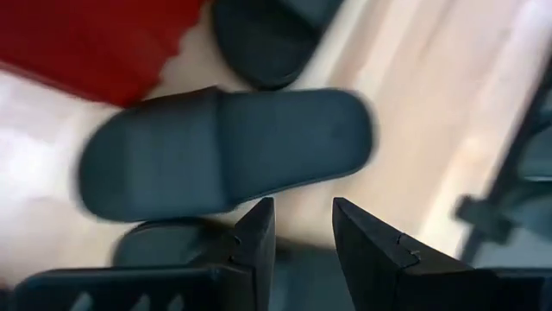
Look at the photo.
Operator: Camera-to-wide strap at (x=177, y=155) range? In mm, please. A rough figure will do.
Robot: 190
Operator: Distance of the spot at pixel (x=510, y=46) relative to the wide strap at (x=177, y=155)? In mm, please. A rough figure will do.
Robot: 326
Operator: The spot at pixel (x=368, y=268) vs the spot at pixel (x=164, y=150): is the first one farther from the camera?
Robot: no
Operator: Between the spot at pixel (x=121, y=248) and the spot at pixel (x=184, y=85), how far is it? In mm, please. A rough figure will do.
Robot: 141
Operator: Please tell me the depth of the spot at pixel (x=510, y=46) as seen from the camera. In mm, please. A rough figure will do.
Robot: 271
